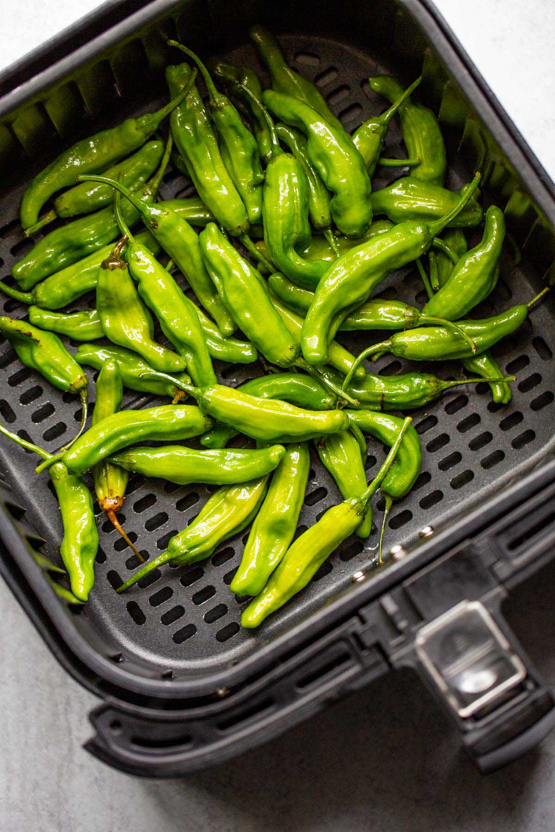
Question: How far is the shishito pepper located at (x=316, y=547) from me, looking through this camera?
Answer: 45.7 cm, roughly.

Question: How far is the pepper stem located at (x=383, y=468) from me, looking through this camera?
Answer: 45.0 cm, roughly.

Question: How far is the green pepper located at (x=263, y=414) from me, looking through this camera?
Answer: 45.2 cm, roughly.

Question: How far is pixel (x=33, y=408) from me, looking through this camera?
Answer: 48.9 cm, roughly.

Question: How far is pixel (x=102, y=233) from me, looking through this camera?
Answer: 48.8 cm, roughly.

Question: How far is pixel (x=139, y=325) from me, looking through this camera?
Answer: 47.4 cm, roughly.

